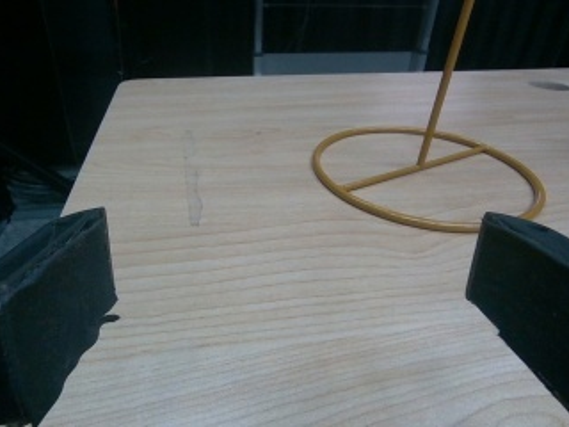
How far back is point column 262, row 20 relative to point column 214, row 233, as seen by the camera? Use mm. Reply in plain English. About 1365 mm.
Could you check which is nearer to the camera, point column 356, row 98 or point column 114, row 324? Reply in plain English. Point column 114, row 324 is closest.
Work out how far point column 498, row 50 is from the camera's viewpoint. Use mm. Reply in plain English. It's roughly 2244 mm from the lens.
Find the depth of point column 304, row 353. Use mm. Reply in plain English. 155 mm from the camera.
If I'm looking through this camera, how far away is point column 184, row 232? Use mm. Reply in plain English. 217 mm or so.
